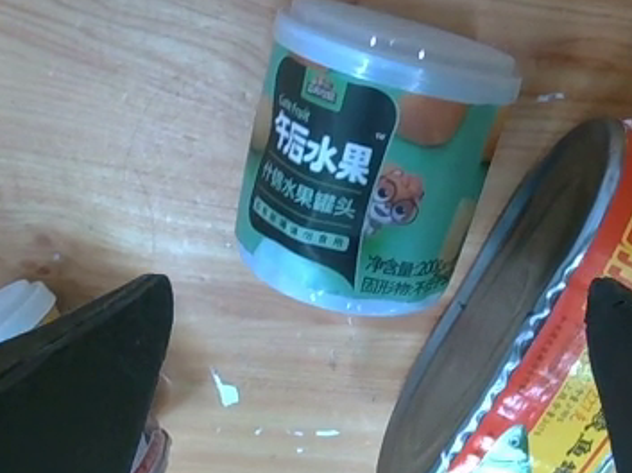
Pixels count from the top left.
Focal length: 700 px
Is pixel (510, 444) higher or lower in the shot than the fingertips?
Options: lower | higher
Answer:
lower
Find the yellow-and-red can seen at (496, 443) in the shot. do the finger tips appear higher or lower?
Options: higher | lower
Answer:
higher
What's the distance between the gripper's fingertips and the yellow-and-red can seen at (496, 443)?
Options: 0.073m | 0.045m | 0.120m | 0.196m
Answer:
0.073m
